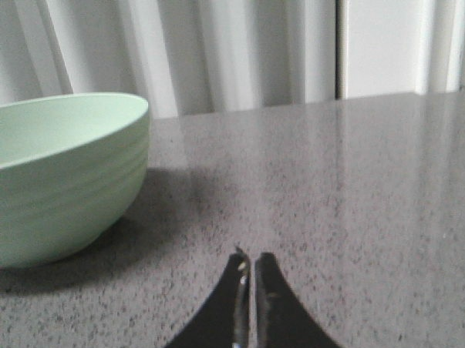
How much left-right adjustment before the fingers are lined up with the bowl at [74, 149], in inches?
=> About 3.9 inches to the left.
How much distance separates the camera from the bowl, in inches?
=> 8.5 inches.
vertical offset, wrist-cam image, gripper line to the bowl
Measure in inches.
=> 0.4 inches up relative to the gripper axis.
